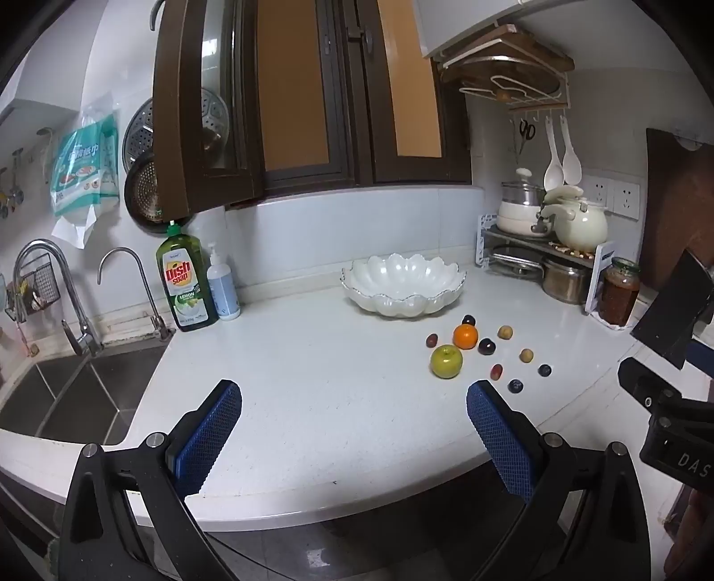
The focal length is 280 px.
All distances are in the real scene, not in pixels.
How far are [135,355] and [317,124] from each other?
82.3 centimetres

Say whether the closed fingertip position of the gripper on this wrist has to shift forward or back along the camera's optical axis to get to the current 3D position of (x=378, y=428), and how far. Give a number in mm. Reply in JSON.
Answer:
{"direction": "forward", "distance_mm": 180}

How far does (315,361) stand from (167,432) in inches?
10.66

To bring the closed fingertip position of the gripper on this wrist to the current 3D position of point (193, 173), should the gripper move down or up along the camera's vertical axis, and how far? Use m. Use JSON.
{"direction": "up", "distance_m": 0.238}

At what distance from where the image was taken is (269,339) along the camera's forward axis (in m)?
0.522

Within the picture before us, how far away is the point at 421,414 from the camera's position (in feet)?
1.063

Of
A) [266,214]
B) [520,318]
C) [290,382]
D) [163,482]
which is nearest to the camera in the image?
[163,482]

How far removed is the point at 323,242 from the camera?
0.702 meters

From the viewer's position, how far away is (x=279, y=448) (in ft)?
0.947

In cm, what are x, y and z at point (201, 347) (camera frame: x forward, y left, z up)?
(50.6, 31.8, -9.1)

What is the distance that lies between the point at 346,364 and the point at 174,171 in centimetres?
41.0

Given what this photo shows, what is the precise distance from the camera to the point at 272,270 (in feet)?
2.276

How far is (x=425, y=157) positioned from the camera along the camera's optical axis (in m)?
0.743

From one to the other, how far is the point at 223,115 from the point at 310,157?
313 mm

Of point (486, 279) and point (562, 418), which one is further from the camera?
point (486, 279)

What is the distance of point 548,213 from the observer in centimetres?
53.0

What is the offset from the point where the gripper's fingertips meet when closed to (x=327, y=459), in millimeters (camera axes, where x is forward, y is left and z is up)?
(144, 29, -141)

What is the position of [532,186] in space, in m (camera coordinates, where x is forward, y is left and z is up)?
(0.570, -0.478, 0.312)

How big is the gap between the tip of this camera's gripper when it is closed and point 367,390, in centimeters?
26.2

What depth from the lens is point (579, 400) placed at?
28.0 cm

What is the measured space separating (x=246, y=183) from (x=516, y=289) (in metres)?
0.718

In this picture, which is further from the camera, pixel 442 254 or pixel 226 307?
pixel 442 254

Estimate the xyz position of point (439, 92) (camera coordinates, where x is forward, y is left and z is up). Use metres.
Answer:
(0.661, -0.279, 0.681)

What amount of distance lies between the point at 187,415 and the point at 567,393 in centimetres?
44.6

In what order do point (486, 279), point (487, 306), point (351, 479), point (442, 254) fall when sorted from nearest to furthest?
point (351, 479) → point (487, 306) → point (486, 279) → point (442, 254)

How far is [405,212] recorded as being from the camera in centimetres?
72.7

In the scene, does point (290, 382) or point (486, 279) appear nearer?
point (290, 382)
